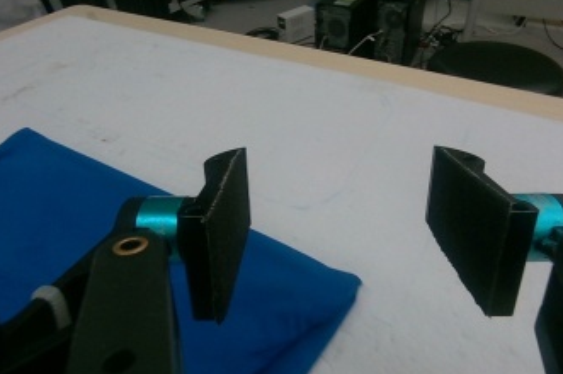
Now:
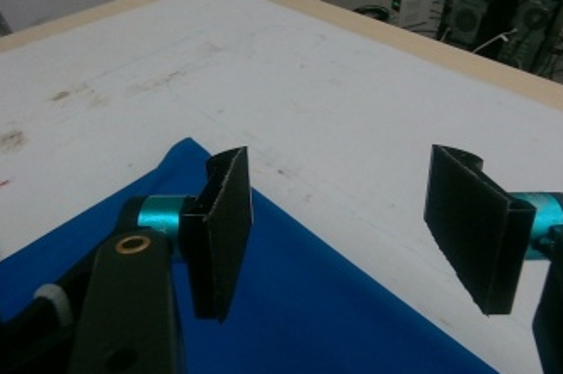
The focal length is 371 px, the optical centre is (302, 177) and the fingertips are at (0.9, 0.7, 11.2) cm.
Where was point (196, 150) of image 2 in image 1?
[33, 135]
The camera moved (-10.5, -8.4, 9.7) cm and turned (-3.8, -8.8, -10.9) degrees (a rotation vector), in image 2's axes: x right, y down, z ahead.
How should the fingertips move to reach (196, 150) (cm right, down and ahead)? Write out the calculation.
In image 1: (33, 135)
Lens distortion: small
With the camera's turn undone = (33, 135) rotated by (3.8, 8.8, 10.9) degrees = (122, 73)
Parallax in y = 73 - 150 = -77 px
Pixels from centre = 73 - 177 = -104 px
Depth = (focal length × move down - pixels from centre × move ahead) / parallax = (371 × (-8.4) - (-104) × 9.7) / (-77) = (-3116.4 - (-1008.8)) / (-77) = -2107.6 / (-77) = 27.4 cm
Right of the camera = (x - centre x) × depth / focal length = (196 - 302) × 27.4 / 371 = -7.8 cm
Down from the camera = (y - centre y) × depth / focal length = (150 - 177) × 27.4 / 371 = -2.0 cm
From the fingertips = (right, down, depth) - fingertips = (-7.8, -2.0, 27.4) - (0.9, 0.7, 11.2) = (-8.7, -2.7, 16.2) cm
Would closing now pinch that exact spot? no
